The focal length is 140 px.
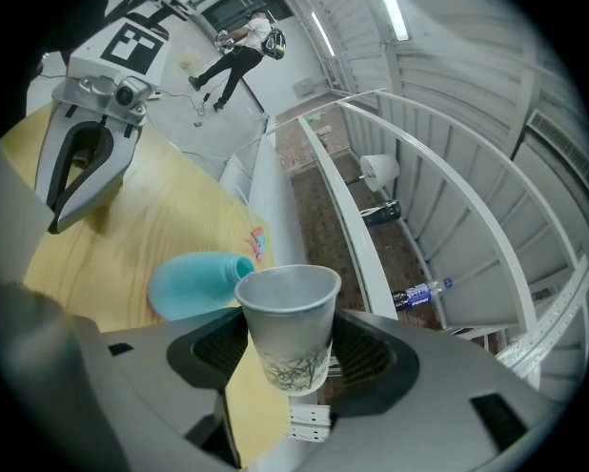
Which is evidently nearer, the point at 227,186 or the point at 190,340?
the point at 190,340

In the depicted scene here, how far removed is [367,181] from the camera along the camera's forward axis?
32.54 inches

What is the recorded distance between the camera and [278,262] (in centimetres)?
71.2

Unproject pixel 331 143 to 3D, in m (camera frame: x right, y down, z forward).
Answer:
(0.539, -1.346, 1.870)

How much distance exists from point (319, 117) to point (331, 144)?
0.777 m

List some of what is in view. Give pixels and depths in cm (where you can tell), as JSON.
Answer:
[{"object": "water bottle", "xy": [421, 296]}, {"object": "cup", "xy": [287, 320], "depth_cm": 5.3}, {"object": "container", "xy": [195, 282], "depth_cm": 10.6}]

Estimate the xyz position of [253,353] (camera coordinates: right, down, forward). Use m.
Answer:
(-0.082, 0.243, 0.243)

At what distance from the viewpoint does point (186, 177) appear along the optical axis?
23.1 centimetres

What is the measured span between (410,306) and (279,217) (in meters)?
0.829

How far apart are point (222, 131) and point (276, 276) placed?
237.4cm

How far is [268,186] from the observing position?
963 millimetres

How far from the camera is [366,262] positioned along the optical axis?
0.343 m

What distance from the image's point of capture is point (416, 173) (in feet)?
1.857

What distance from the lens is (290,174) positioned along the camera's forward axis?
1.719 metres

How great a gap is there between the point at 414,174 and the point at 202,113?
2.258m

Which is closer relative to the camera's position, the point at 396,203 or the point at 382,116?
the point at 396,203

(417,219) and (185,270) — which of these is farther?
(417,219)

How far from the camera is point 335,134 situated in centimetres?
195.4
